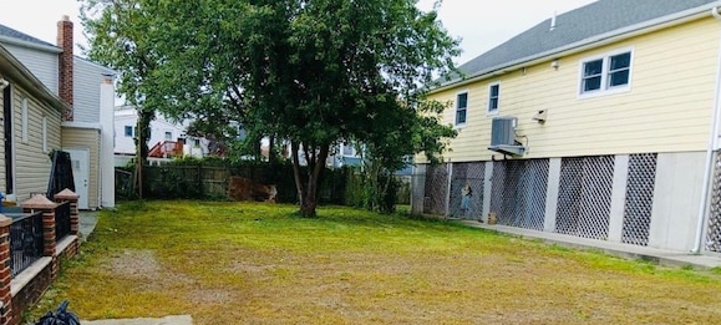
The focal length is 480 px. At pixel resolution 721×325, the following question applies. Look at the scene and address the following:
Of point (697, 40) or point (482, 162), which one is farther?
point (482, 162)

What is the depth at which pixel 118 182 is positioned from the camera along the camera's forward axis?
19814 millimetres

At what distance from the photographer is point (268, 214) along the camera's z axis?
1493 centimetres

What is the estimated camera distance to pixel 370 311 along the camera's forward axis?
4818 millimetres

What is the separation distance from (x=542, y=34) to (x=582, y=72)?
380 cm

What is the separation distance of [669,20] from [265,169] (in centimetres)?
1627

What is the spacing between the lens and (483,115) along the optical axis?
14847 mm

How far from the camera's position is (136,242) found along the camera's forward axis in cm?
868

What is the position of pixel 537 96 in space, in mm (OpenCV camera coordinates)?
(4622, -1728, 12675)

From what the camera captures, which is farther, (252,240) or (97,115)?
(97,115)

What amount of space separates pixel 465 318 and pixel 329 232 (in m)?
6.71

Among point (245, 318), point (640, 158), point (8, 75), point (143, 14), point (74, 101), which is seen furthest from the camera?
point (143, 14)

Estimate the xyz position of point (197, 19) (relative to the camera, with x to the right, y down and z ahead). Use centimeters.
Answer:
(-396, -348, 1165)

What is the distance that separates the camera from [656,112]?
9.68 meters

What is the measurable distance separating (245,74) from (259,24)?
1.93 m

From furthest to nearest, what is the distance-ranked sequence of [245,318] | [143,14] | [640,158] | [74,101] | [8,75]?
[143,14]
[74,101]
[640,158]
[8,75]
[245,318]

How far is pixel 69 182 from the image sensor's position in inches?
379

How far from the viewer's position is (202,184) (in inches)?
825

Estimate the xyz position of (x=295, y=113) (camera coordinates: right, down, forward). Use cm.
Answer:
(-170, -128, 1267)

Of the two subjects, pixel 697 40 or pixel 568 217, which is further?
pixel 568 217

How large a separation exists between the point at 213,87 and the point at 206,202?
8.26 m

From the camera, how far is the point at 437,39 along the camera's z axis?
40.3 ft

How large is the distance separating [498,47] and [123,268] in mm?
14104
